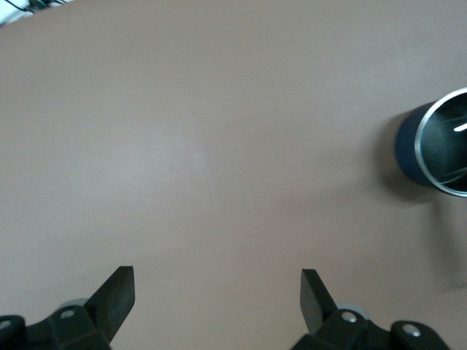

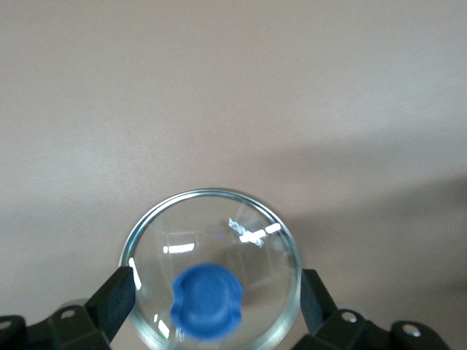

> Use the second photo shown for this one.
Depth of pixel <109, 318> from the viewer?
12.2 cm from the camera.
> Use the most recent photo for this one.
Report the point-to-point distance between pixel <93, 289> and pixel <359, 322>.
Around 25.7 cm.
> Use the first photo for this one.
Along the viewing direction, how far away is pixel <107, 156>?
Approximately 57.5 cm.
